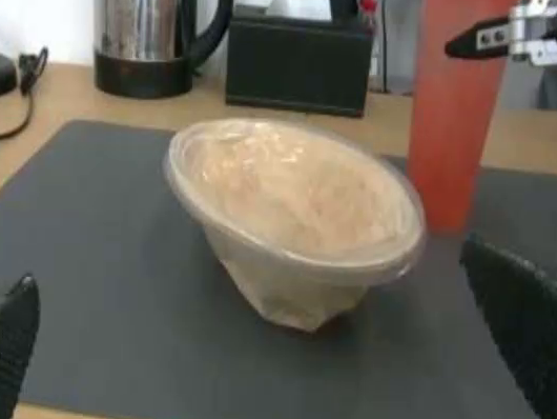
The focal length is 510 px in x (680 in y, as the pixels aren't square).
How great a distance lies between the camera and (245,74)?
2.357 feet

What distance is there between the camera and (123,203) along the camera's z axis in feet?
1.428

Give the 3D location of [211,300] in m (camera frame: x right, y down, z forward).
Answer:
(-0.044, 0.045, 0.334)

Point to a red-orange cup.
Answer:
(462, 71)

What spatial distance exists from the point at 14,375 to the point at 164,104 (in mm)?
624

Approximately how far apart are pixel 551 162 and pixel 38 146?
23.07 inches

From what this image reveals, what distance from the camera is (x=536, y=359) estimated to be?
103 mm

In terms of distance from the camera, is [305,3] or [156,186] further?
[305,3]

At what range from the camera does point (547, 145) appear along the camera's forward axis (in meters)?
0.707

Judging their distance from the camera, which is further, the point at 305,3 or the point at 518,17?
the point at 305,3

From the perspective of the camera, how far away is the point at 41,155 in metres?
0.502

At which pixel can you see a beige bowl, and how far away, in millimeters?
(294,207), 407 millimeters

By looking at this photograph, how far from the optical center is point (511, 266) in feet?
0.358

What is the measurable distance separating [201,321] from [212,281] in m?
0.041

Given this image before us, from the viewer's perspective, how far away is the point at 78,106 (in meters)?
0.655

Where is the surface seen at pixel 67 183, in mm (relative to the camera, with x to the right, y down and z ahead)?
(-194, -18, 453)

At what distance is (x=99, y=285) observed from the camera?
32.9 cm

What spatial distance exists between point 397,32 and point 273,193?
275.1 centimetres

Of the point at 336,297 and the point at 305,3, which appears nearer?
the point at 336,297
